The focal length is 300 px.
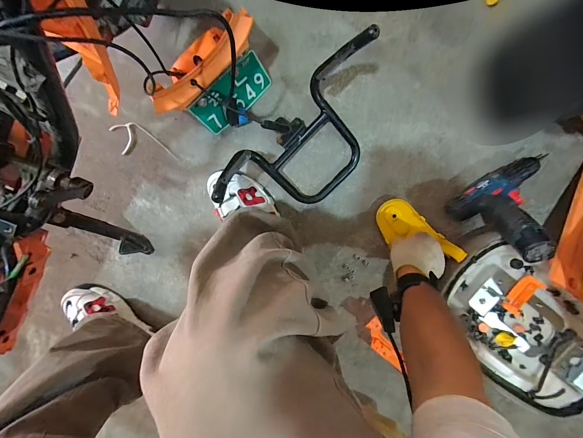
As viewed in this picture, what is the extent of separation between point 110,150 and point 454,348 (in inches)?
27.56

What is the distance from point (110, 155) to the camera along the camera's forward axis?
63.5 cm

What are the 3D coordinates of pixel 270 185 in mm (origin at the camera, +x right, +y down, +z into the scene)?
(-45, -72, 642)

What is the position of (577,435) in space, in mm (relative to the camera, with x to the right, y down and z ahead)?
(672, 509, 699)

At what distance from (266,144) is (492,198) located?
1.502ft

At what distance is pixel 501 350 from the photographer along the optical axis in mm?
594

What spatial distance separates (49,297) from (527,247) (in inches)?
37.60

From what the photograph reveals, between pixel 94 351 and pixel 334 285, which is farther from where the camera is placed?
pixel 334 285

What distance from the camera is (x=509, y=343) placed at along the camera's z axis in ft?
1.918

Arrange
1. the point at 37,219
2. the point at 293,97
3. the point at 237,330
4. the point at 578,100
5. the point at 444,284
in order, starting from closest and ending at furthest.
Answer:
the point at 237,330
the point at 578,100
the point at 37,219
the point at 444,284
the point at 293,97

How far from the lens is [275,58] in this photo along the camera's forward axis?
611 millimetres

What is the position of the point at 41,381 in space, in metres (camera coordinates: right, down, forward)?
(-0.351, 0.228, 0.417)

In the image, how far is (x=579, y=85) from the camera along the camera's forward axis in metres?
0.396

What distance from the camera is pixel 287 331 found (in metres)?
0.192

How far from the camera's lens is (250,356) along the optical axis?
6.67 inches

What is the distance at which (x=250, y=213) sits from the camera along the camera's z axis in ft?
1.465

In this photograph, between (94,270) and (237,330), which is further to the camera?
(94,270)

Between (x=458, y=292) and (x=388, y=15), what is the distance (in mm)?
577

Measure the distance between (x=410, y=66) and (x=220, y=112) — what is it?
396 mm

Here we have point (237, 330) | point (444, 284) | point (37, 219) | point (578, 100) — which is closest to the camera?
point (237, 330)

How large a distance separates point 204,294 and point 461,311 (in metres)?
0.558

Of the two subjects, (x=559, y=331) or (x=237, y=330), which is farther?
(x=559, y=331)

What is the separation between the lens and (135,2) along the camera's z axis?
1.350 feet
